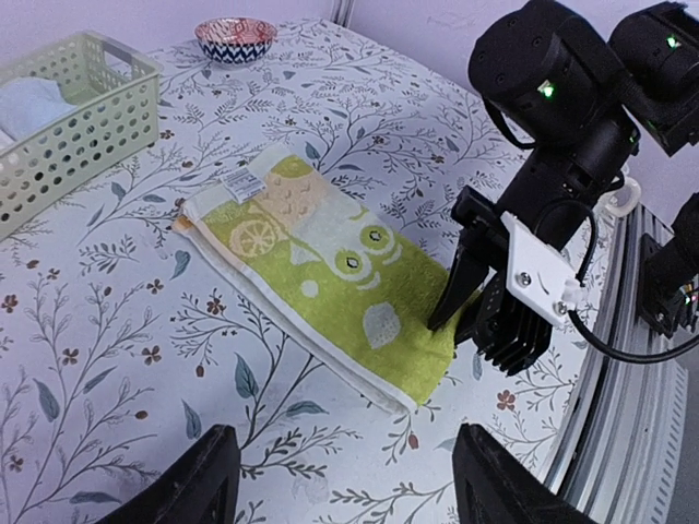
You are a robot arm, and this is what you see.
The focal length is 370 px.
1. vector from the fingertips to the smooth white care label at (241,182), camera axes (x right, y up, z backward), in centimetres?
(-9.2, 11.7, -22.3)
